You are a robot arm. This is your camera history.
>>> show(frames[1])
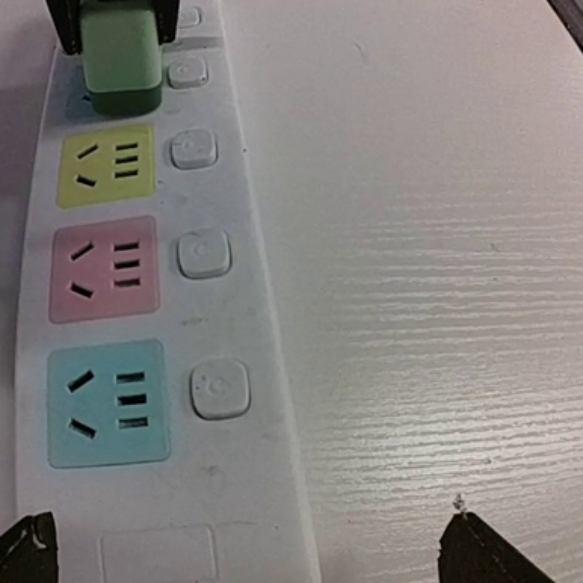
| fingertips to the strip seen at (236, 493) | 0.028 m |
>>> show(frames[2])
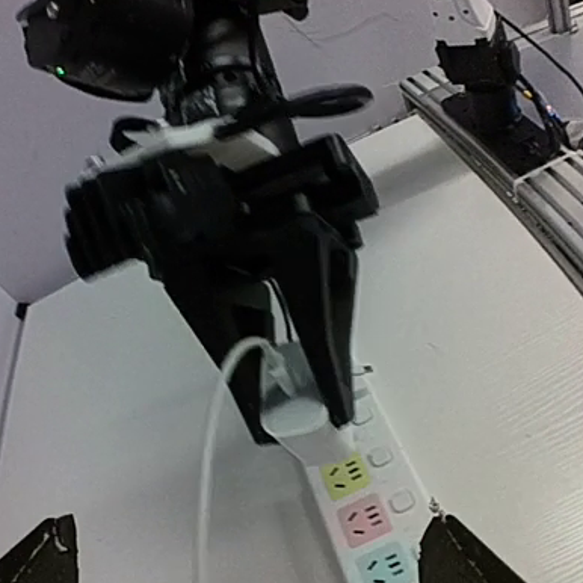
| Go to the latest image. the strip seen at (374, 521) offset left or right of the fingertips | right 0.089 m |
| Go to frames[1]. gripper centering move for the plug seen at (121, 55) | left 0.042 m; up 0.090 m |
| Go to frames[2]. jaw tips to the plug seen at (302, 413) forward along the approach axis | 0.094 m |
